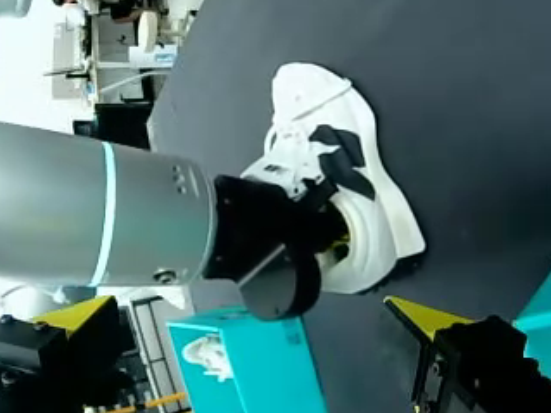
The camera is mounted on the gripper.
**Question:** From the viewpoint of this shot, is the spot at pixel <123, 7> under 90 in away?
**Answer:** Nope.

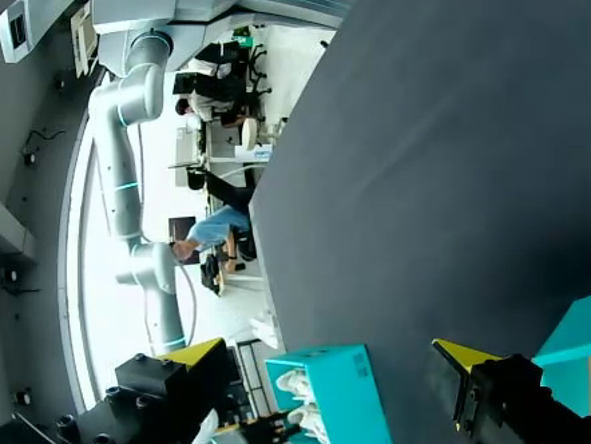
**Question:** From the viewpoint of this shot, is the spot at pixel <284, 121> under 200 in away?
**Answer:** Yep.

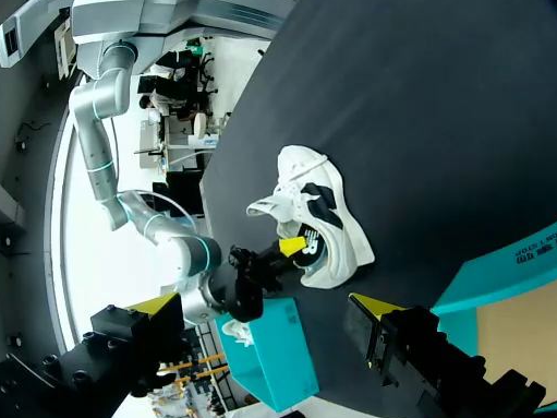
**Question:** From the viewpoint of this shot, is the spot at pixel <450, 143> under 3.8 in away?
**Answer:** Nope.

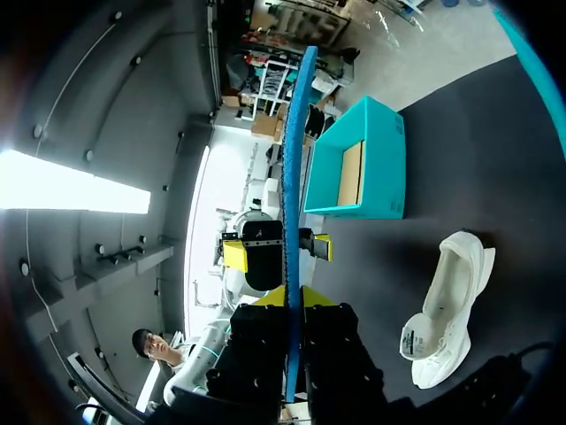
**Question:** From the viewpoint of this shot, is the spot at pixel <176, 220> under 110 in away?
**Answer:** Nope.

